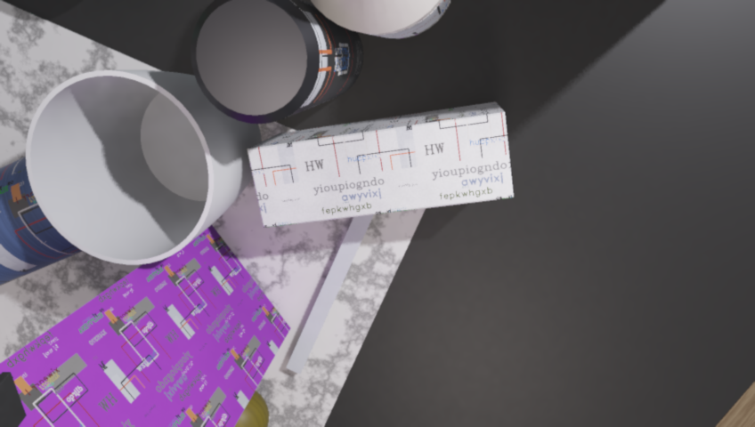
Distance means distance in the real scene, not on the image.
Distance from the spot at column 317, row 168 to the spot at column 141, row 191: 12.8 cm
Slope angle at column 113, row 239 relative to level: 88 degrees
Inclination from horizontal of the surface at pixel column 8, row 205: 16 degrees
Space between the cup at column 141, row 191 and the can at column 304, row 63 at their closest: 2.1 cm
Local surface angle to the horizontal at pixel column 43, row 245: 36 degrees
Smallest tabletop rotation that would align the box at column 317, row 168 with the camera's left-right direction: 9 degrees
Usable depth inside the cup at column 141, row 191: 9.6 cm
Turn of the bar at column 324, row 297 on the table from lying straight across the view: 66 degrees
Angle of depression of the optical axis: 74 degrees
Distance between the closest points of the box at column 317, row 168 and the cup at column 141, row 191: 0.6 cm
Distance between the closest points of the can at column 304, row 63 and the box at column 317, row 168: 1.6 cm
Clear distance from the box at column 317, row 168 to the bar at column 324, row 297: 0.5 cm
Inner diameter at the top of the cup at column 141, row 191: 9.0 cm
